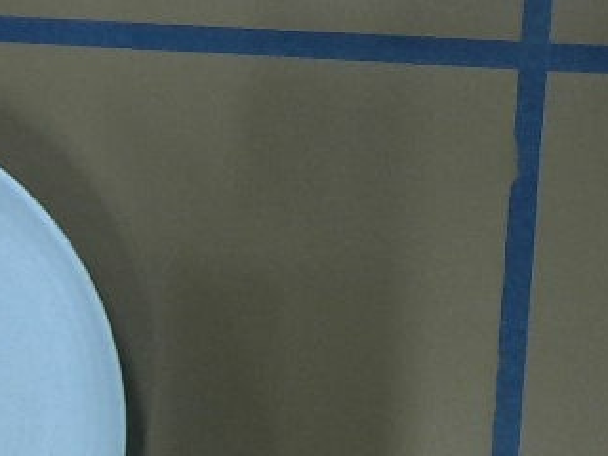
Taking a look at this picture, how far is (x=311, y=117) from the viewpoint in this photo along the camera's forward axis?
1.064 feet

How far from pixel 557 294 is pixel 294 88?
0.398 ft

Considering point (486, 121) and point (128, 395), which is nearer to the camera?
point (486, 121)

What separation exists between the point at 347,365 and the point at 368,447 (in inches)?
1.20

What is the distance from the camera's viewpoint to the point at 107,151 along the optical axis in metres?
0.34

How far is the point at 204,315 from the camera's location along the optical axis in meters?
0.33

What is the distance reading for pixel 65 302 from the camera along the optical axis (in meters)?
0.33

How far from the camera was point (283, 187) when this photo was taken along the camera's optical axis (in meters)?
0.33

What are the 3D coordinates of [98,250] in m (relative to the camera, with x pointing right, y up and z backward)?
(-0.078, -0.009, -0.340)

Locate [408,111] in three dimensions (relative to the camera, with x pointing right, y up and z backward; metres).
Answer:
(0.038, 0.042, -0.319)

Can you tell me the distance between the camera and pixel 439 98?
317 millimetres

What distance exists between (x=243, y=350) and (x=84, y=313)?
0.06 meters

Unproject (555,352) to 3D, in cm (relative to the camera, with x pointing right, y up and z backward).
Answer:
(9.0, -4.4, -31.2)

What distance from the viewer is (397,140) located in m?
0.32

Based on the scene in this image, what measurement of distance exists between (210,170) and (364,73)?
6.8 cm

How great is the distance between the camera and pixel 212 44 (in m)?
0.33

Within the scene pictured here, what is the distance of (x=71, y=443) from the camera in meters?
0.33

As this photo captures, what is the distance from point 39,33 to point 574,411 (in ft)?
0.80

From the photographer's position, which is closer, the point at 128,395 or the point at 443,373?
the point at 443,373

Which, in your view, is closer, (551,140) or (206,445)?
(551,140)

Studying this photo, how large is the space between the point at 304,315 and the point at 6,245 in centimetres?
11.4
